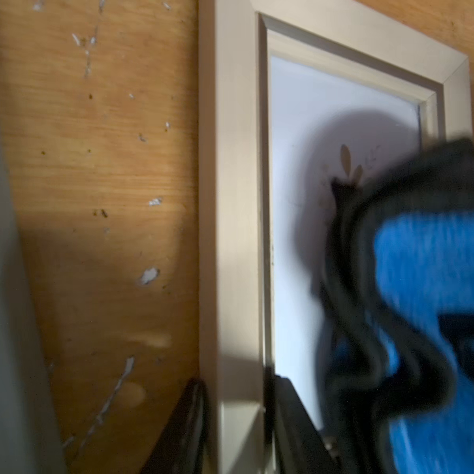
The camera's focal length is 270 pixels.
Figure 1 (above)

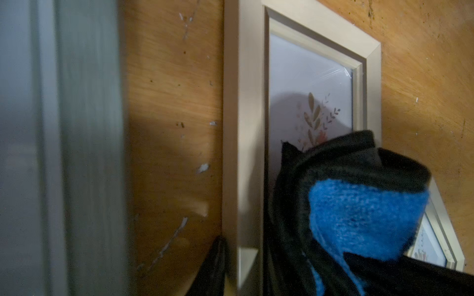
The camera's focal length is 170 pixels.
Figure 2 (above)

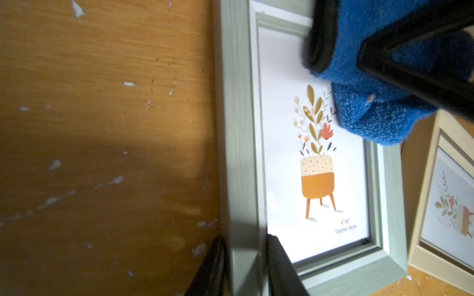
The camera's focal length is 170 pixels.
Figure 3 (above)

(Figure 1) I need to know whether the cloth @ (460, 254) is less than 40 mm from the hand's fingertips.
No.

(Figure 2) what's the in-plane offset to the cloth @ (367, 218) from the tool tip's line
Right: 60 mm, up: 25 mm.

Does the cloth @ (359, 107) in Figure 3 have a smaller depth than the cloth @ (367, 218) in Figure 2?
No.

